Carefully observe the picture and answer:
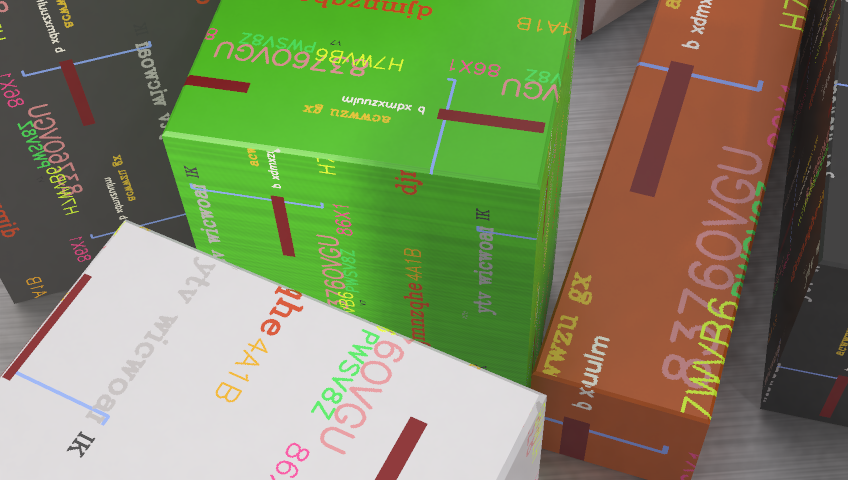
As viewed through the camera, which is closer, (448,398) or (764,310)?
(448,398)

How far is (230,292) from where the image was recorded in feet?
0.560

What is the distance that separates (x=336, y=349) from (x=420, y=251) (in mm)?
98

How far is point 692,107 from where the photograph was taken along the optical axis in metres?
0.358

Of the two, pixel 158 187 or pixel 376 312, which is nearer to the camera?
pixel 376 312

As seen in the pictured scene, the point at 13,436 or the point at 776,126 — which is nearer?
the point at 13,436

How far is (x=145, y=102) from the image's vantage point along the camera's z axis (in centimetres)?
32.3

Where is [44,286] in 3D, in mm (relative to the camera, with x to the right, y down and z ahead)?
(-114, 14, 369)

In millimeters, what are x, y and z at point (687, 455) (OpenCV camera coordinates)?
(67, 55, 314)

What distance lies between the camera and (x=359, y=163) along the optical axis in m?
0.242

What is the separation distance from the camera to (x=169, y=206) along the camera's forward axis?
14.09 inches

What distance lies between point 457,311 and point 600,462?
81 mm

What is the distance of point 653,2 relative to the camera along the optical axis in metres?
0.441

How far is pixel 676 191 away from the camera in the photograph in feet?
1.114

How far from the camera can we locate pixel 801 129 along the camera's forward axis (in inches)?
14.71

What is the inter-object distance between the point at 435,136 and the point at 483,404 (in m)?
0.095

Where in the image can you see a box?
[387,160]

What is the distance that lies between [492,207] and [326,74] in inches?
1.78
